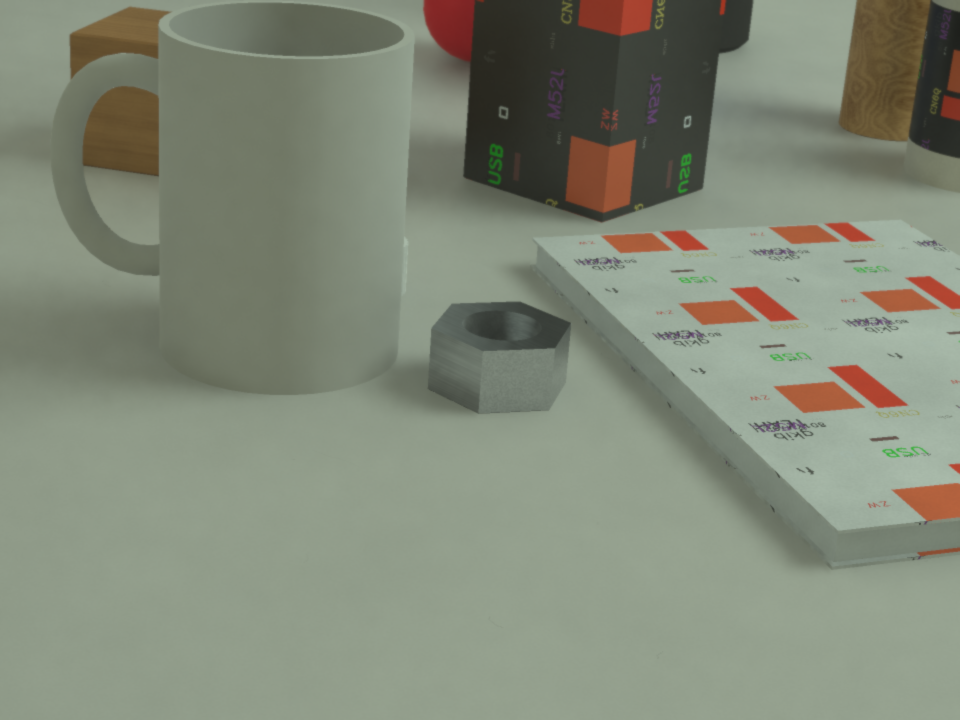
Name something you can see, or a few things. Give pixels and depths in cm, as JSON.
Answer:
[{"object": "nut", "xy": [499, 364], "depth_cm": 53.4}]

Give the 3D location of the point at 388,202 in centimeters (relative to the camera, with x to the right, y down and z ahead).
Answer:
(-2.7, -4.7, 53.8)

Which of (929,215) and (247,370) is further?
(929,215)

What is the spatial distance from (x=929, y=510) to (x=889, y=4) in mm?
417

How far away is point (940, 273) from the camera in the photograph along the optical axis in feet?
2.13

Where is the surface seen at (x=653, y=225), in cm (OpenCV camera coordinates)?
(6.9, -5.3, 71.4)

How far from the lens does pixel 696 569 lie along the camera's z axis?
460 mm

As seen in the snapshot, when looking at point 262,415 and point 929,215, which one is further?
point 929,215

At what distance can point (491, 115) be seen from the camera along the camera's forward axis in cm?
73.5

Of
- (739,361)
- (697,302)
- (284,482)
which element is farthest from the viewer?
(697,302)

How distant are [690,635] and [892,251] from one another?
0.28 meters

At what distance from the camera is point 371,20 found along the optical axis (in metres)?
0.56

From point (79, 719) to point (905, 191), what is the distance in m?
0.50

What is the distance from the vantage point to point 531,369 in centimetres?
53.7

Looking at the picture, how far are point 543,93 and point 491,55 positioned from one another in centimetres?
3.0

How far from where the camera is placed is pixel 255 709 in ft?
1.28

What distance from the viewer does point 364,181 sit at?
526mm

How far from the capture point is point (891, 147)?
0.84 metres
